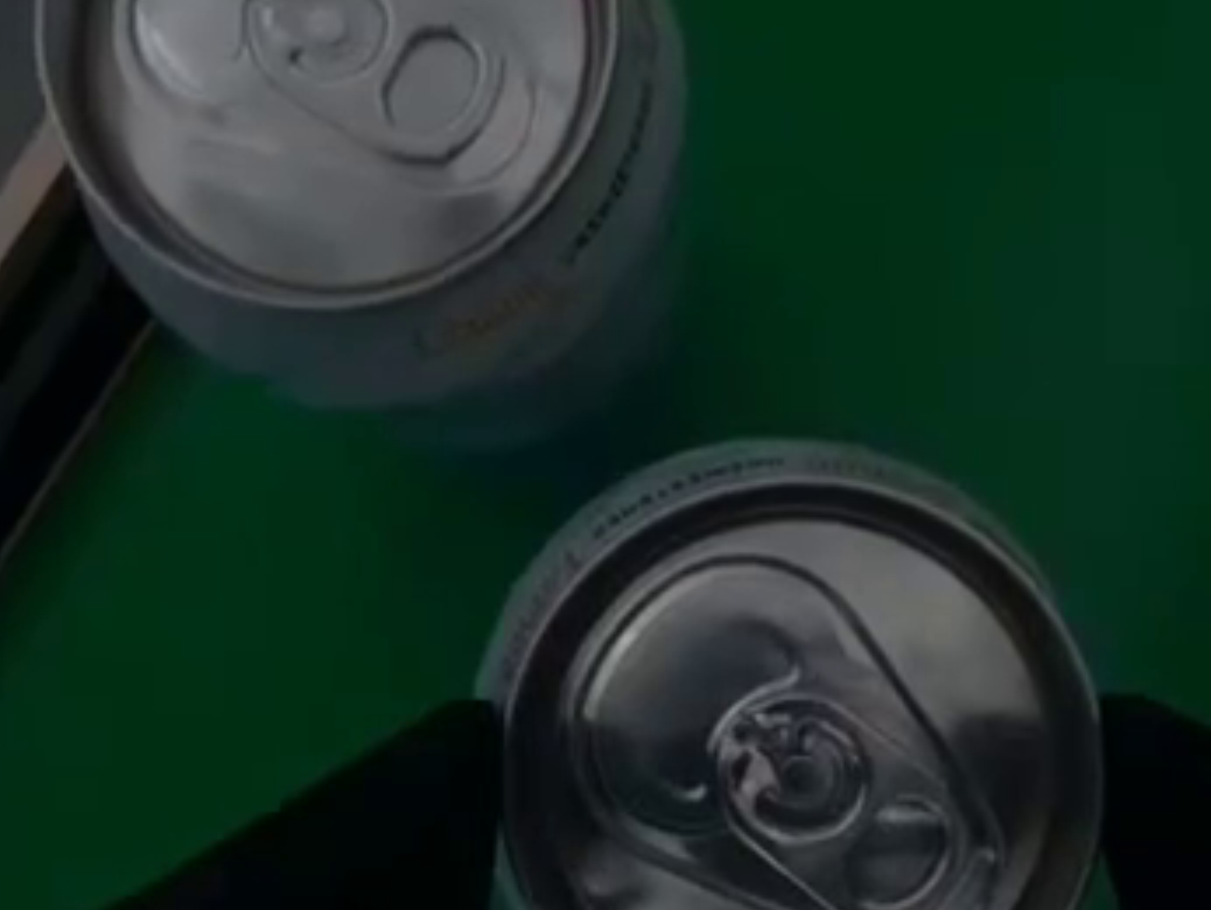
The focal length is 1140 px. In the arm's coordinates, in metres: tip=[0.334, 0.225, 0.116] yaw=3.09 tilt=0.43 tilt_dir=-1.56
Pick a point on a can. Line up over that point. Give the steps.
Can: at (785, 680)
Spot straight below the gripper: (785, 757)
Error right in the image ≈ 0.000 m
Error up in the image ≈ 0.007 m
Image right, in the arm's axes = (cos(yaw), sin(yaw)) = (cos(3.09), sin(3.09)) = (-0.999, 0.052)
Image up, in the arm's axes = (-sin(yaw), cos(yaw)) = (-0.052, -0.999)
Move = error right × image right + error up × image up = 0.000 × (-0.999, 0.052) + 0.007 × (-0.052, -0.999) = (0.000, -0.007) m
Target = tip + move = (0.334, 0.225) + (0.000, -0.007) = (0.334, 0.218) m
Distance to move = √(0.000² + (-0.007)²) = 0.007 m
Lined up already (within 0.02 m)? 0.007 < 0.02, so yes
